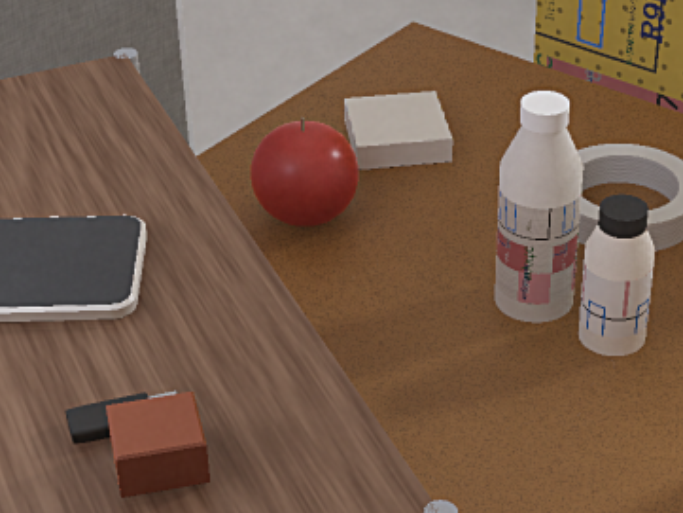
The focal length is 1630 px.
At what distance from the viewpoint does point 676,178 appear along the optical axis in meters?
1.17

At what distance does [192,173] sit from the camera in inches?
32.47

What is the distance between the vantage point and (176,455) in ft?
2.05

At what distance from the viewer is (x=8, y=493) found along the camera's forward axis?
636 mm

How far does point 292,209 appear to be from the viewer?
3.715 ft

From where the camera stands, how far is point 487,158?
123.8cm

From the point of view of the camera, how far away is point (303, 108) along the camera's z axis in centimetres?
130.5
